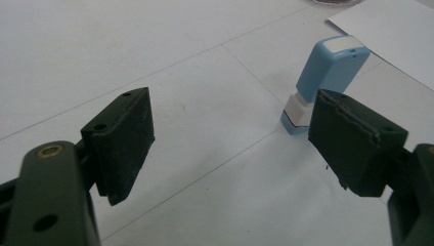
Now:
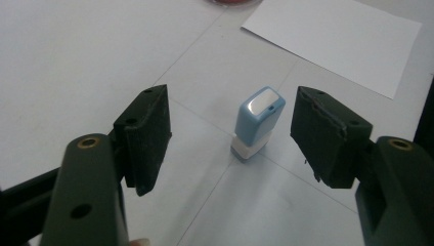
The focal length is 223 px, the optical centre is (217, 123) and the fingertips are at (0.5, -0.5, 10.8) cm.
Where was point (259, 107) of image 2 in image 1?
[338, 46]
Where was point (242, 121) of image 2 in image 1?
[311, 62]
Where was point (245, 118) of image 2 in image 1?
[318, 54]
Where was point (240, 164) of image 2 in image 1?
[286, 135]
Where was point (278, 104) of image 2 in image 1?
[362, 51]
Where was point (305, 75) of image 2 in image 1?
[386, 78]
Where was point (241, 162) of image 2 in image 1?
[288, 133]
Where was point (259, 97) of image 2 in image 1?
[338, 40]
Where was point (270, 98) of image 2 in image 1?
[352, 44]
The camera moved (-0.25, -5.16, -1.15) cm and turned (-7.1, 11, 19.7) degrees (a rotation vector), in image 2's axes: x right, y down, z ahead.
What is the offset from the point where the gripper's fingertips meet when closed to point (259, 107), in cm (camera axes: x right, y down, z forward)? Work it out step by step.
Same point in image 1: (338, 46)
Lens distortion: small
With the camera's turn undone = (338, 46) rotated by (7.1, -11, -19.7) degrees = (257, -9)
Parallax in y = -9 − 107 = -116 px
Pixels from centre = -9 − 123 = -132 px
Depth = (focal length × move down − pixels from centre × move ahead) ÷ parallax = (223 × (-5.16) − (-132) × (-1.15)) ÷ (-116) = (-1150.68 − 151.8) ÷ (-116) = -1302.48 ÷ (-116) = 11.2 cm
Right of the camera = (x − centre x) × depth ÷ focal length = (259 − 217) × 11.2 ÷ 223 = 2.1 cm
Down from the camera = (y − centre y) × depth ÷ focal length = (107 − 123) × 11.2 ÷ 223 = -0.8 cm
Offset = (right, down, depth) − fingertips = (2.1, -0.8, 11.2) − (0.5, -0.5, 10.8) = (1.6, -0.3, 0.4) cm
Between the fingers? maybe
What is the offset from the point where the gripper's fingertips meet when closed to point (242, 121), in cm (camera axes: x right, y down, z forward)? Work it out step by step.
Same point in image 1: (311, 62)
Lens distortion: small
With the camera's turn undone = (311, 62) rotated by (7.1, -11, -19.7) degrees = (238, 14)
Parallax in y = 14 − 121 = -107 px
Pixels from centre = 14 − 123 = -109 px
Depth = (focal length × move down − pixels from centre × move ahead) ÷ parallax = (223 × (-5.16) − (-109) × (-1.15)) ÷ (-107) = (-1150.68 − 125.35) ÷ (-107) = -1276.03 ÷ (-107) = 11.9 cm
Right of the camera = (x − centre x) × depth ÷ focal length = (242 − 217) × 11.9 ÷ 223 = 1.3 cm
Down from the camera = (y − centre y) × depth ÷ focal length = (121 − 123) × 11.9 ÷ 223 = -0.1 cm
Offset = (right, down, depth) − fingertips = (1.3, -0.1, 11.9) − (0.5, -0.5, 10.8) = (0.8, 0.4, 1.1) cm
Between the fingers? maybe
